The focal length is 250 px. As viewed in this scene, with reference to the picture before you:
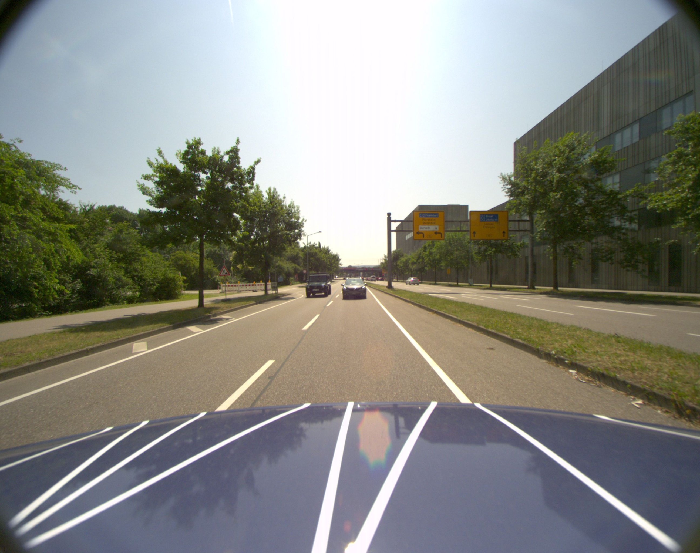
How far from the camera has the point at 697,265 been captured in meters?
18.0

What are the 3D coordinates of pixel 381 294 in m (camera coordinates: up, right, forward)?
(-1.35, 2.59, 21.36)

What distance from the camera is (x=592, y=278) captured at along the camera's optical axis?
2581 cm

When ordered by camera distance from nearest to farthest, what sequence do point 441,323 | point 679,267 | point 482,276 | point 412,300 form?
point 441,323
point 412,300
point 679,267
point 482,276

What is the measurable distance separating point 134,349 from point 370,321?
6839 millimetres

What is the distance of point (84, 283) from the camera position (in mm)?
15604

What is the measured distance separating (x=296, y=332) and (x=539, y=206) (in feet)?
78.0

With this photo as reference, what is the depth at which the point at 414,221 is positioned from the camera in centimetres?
2482

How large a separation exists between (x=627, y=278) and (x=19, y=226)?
137ft

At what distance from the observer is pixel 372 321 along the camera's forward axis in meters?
8.90

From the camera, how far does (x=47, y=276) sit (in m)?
12.1

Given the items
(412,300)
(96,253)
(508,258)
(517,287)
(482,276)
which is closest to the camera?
(412,300)

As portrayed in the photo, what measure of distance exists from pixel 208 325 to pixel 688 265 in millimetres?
32193

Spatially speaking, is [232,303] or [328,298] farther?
[328,298]

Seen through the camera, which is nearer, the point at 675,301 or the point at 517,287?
the point at 675,301

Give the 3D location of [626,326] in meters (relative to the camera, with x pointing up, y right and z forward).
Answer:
(-1.46, 8.43, 7.55)

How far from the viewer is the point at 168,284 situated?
67.2 ft

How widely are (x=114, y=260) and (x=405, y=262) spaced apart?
64.2m

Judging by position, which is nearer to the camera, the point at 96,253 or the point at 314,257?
the point at 96,253

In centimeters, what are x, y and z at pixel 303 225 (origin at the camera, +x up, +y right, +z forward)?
(496, -436, 2259)

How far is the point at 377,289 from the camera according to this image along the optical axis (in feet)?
90.9

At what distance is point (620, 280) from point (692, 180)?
15171 mm

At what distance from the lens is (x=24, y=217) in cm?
1137
